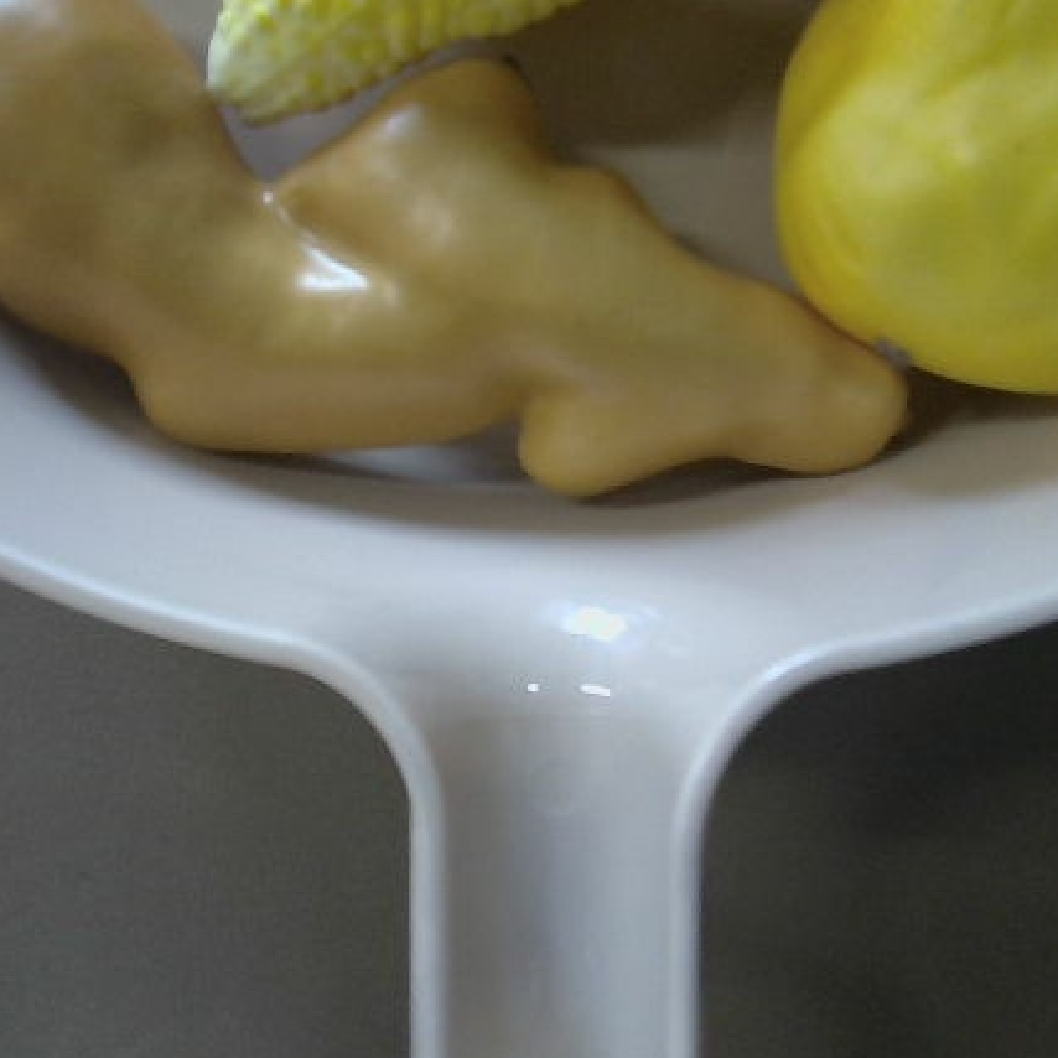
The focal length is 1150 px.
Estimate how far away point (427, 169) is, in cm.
13.6
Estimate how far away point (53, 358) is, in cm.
15.5
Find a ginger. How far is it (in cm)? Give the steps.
Location: (405, 308)
Edge pixels: (346, 451), (439, 68)
Apparent span = sqrt((439 - 346)**2 + (451 - 68)**2) = 394 px
Actual span ~ 4.7 cm
Depth = focal length * actual span / apparent span = 1150 * 4.7 / 394 = 13.7 cm
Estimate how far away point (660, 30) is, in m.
0.162
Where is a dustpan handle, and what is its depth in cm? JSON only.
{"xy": [548, 903], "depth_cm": 11.7}
